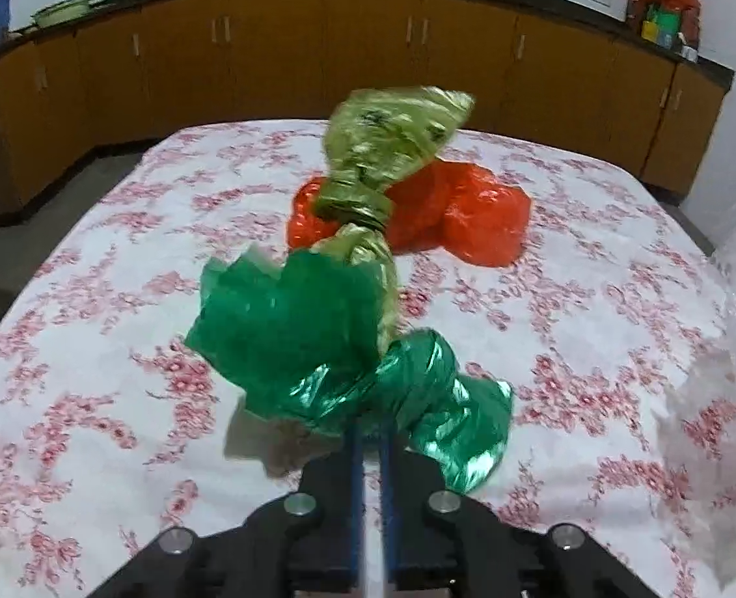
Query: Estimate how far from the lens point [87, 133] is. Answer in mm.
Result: 1448 millimetres.
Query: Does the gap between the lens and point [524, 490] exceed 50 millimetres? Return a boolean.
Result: True
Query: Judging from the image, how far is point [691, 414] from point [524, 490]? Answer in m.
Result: 0.117 metres.
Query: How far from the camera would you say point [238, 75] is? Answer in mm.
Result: 1373 millimetres.
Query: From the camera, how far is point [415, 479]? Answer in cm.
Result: 8.0 centimetres.
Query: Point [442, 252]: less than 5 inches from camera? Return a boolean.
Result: False
